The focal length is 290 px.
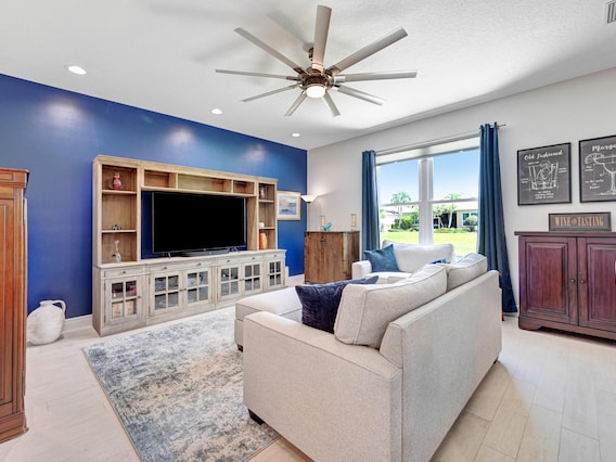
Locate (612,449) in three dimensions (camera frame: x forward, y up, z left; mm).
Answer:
(1414, -1099, -1532)

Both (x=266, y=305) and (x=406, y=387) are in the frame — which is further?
(x=266, y=305)

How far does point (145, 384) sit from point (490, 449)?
2231 millimetres

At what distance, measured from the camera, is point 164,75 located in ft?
9.84

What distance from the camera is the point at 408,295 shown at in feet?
4.50

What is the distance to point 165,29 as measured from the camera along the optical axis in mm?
2311

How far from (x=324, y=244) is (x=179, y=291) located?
7.98 feet

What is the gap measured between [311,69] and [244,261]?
290 centimetres

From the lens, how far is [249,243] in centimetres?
483

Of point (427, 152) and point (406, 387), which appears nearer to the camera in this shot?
point (406, 387)

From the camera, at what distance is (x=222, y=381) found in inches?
85.0

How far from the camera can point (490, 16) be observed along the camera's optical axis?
2146 millimetres

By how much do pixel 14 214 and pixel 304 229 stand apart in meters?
4.74

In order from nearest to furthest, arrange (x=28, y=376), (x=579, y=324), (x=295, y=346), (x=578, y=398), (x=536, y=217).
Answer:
1. (x=295, y=346)
2. (x=578, y=398)
3. (x=28, y=376)
4. (x=579, y=324)
5. (x=536, y=217)

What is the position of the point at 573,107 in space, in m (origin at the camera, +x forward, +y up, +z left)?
(3.12, 1.36, -2.94)

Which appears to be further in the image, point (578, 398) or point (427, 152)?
point (427, 152)

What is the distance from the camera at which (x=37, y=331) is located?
288 cm

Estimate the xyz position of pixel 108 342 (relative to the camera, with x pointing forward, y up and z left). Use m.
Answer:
(2.95, -1.13, 2.03)

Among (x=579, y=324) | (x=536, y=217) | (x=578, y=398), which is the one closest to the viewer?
(x=578, y=398)

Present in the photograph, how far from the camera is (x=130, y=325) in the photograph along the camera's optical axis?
329 centimetres

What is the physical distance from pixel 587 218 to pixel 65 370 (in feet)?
16.9

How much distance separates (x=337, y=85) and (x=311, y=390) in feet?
7.94

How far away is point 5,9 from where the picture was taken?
2.09m
